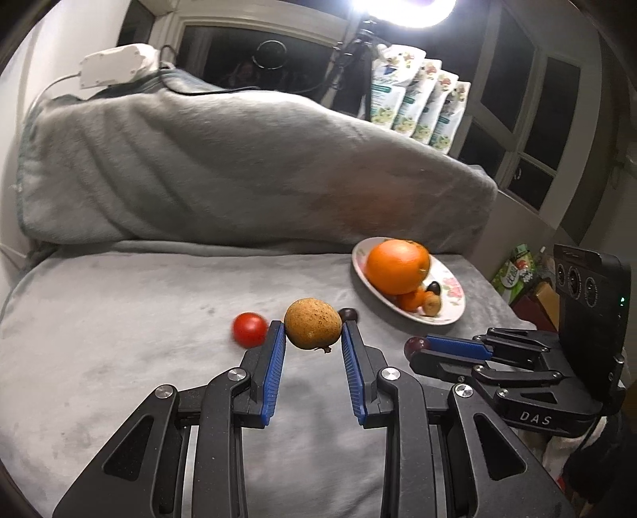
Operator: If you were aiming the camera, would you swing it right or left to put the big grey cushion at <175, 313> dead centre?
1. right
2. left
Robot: 2
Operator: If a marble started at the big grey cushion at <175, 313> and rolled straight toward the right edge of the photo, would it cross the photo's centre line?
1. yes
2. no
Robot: 1
